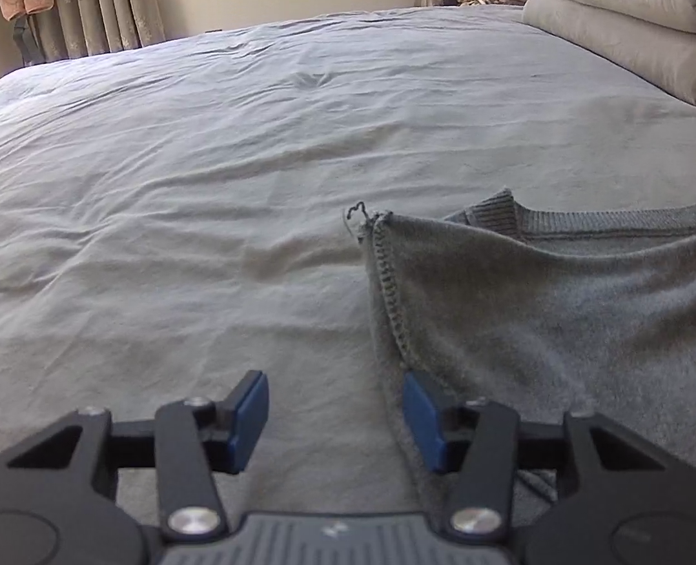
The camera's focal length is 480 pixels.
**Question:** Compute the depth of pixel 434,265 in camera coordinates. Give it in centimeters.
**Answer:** 20.1 centimeters.

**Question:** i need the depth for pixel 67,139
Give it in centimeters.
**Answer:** 51.0 centimeters.

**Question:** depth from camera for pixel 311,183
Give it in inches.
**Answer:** 12.9 inches.

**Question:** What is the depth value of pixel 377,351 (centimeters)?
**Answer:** 19.4 centimeters.

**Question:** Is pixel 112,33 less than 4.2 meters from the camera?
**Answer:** Yes.

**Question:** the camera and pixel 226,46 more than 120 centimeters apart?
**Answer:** No.

